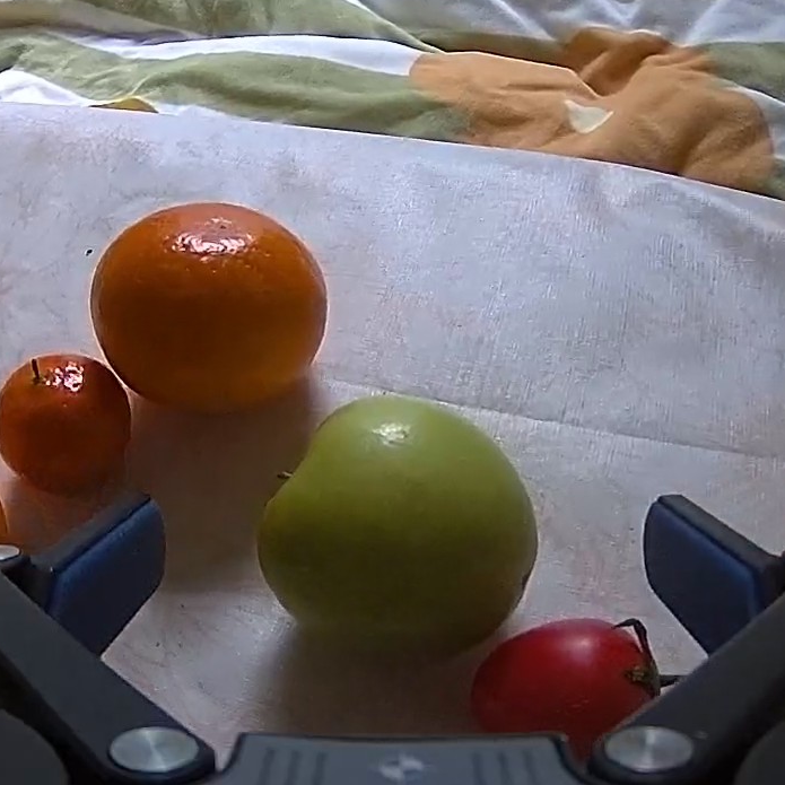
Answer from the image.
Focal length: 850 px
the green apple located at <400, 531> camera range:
15 cm
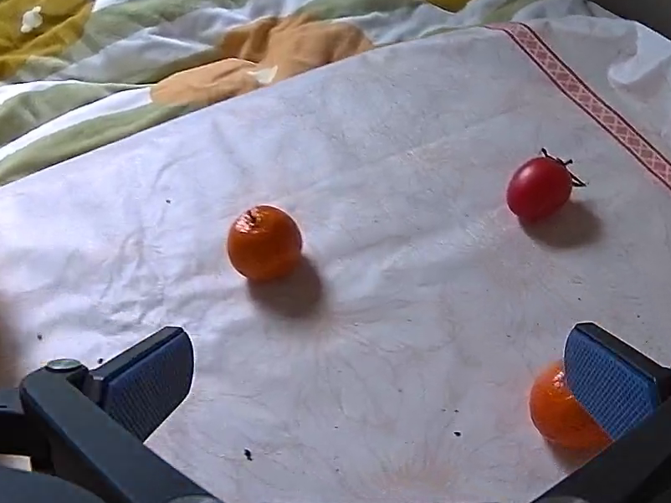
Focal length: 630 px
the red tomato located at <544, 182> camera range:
31 cm
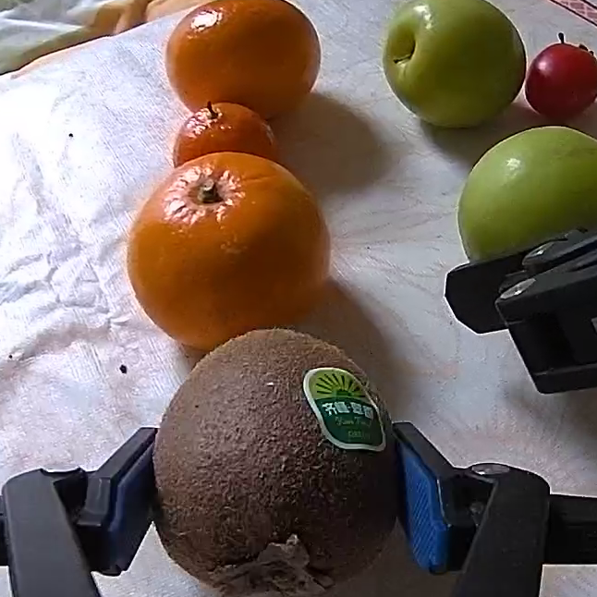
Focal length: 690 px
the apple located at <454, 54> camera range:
23 cm
